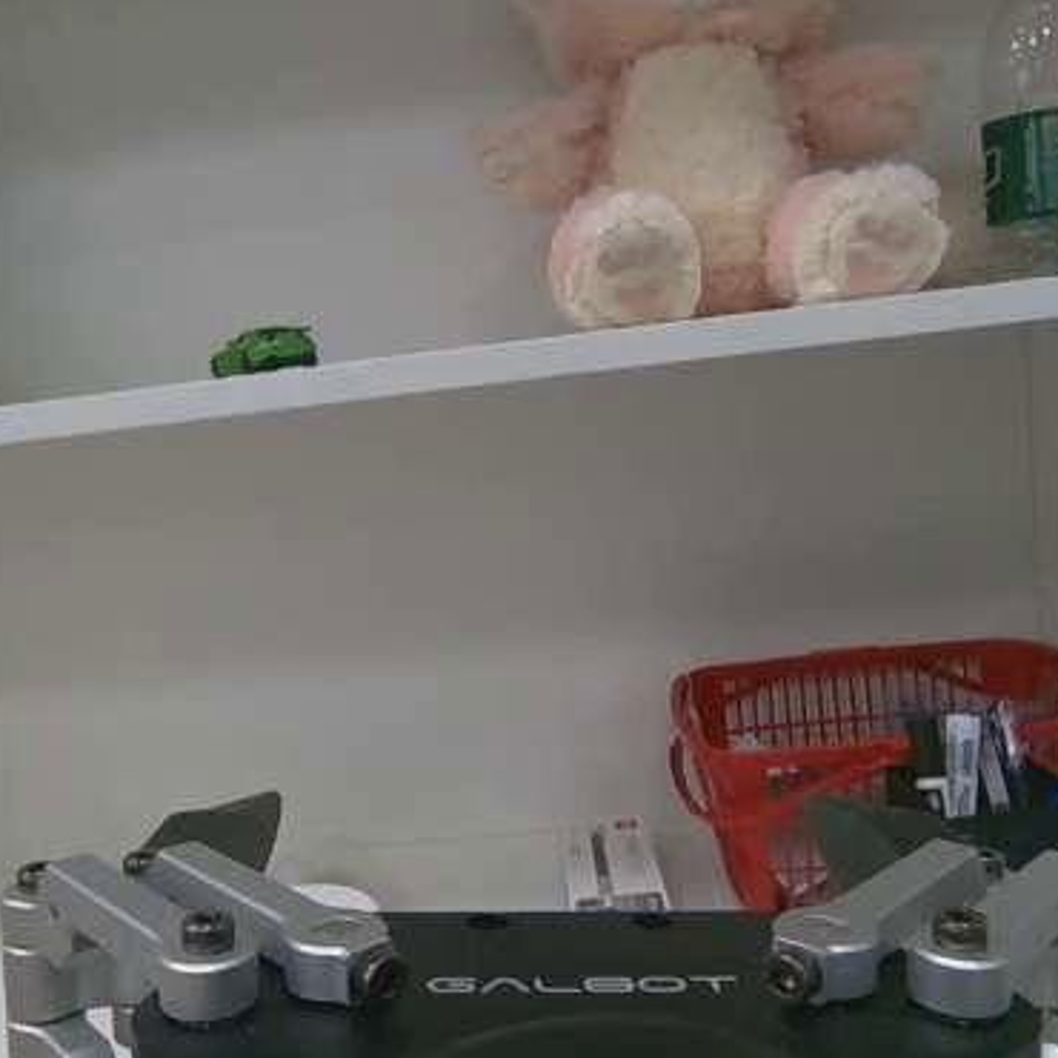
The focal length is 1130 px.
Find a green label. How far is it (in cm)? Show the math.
Pixel: (1019, 147)
Endpoints: (1020, 114), (1027, 217)
Size in pixels = sqrt((1027 - 1020)**2 + (217 - 114)**2) = 103 px
Real size ~ 5.2 cm
Depth = focal length * real size / size in pixels = 1130 * 5.2 / 103 = 57.0 cm
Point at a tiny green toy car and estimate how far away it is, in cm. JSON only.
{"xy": [275, 347], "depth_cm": 57.8}
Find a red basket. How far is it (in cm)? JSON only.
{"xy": [799, 704], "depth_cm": 77.2}
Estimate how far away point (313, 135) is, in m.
0.742
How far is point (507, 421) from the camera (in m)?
0.765
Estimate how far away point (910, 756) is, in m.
0.564
